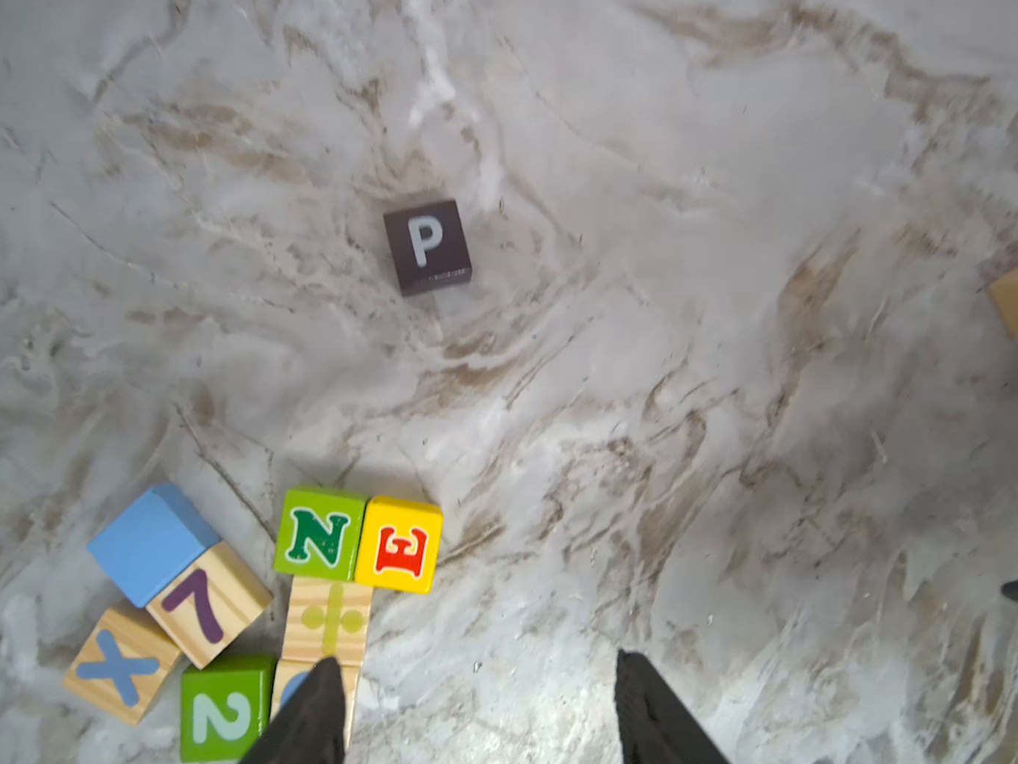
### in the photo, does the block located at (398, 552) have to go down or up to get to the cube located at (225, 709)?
down

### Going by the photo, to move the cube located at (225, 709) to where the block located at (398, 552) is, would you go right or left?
right

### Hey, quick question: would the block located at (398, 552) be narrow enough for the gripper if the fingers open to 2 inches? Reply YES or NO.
YES

